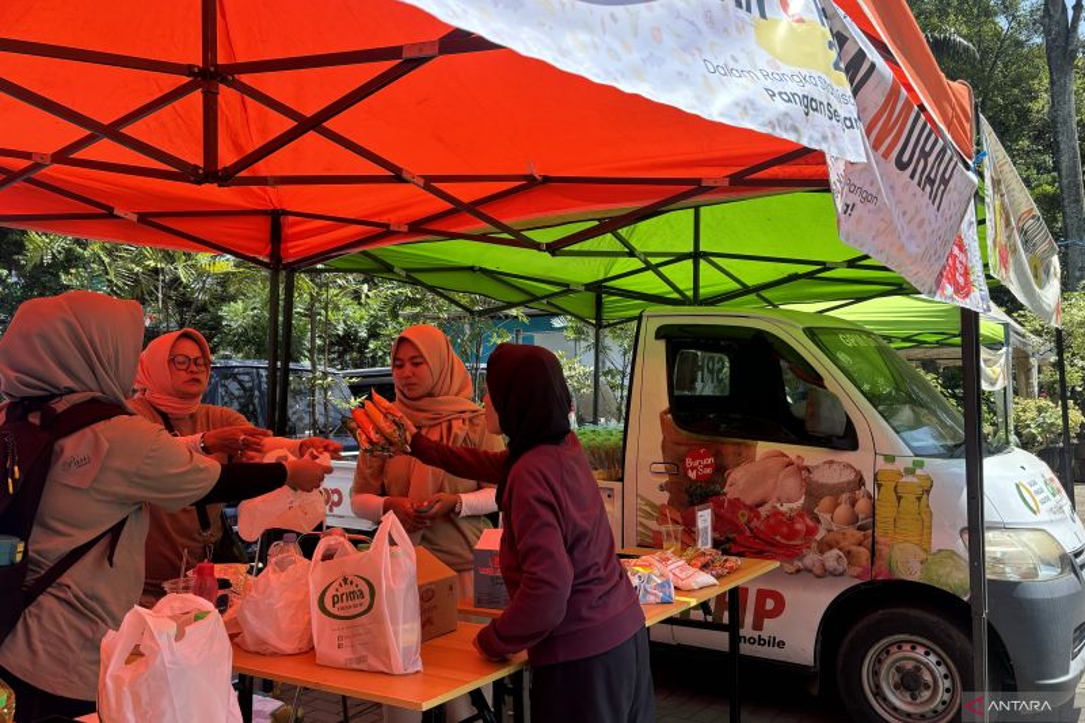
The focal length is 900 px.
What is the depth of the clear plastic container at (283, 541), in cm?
298.2
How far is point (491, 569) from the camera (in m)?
3.31
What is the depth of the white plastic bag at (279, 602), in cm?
279.1
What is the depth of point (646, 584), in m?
3.48
